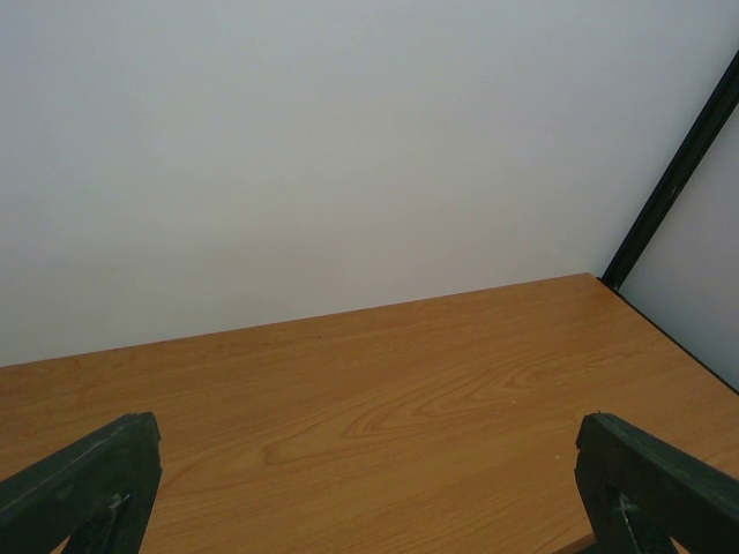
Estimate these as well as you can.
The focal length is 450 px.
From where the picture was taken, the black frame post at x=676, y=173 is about 759 millimetres away.
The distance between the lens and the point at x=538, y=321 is 729 millimetres.
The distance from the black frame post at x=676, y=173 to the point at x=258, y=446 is 787 millimetres.
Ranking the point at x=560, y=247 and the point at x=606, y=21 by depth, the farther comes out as the point at x=560, y=247.
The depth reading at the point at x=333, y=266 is 615 millimetres.
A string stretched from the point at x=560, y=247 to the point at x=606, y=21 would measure 363 millimetres.
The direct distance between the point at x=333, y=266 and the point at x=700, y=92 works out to 621 millimetres.
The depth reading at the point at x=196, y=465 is 456 millimetres.
